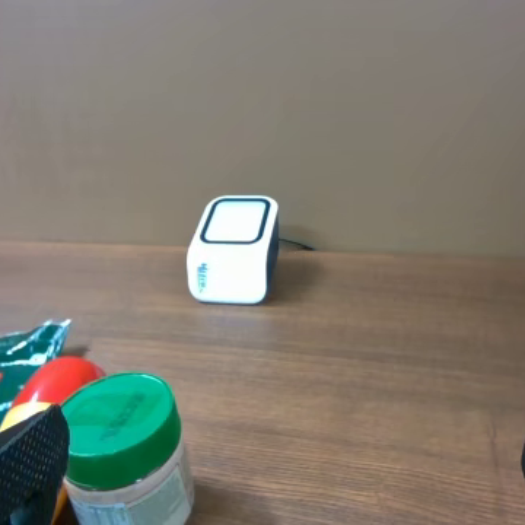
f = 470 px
<question>Give me the fingertip distance to the green lid @ [120, 413]. I need it in inches. Just the number.</question>
<answer>6.5</answer>
<question>From the camera, how far is the white barcode scanner @ [234, 245] (inches)? Just the number.</question>
<answer>20.3</answer>
<question>What's the sideways correction so the jaws line up with the white barcode scanner @ [234, 245] (inches)? Just the number. Count left as positive.</question>
<answer>2.8</answer>
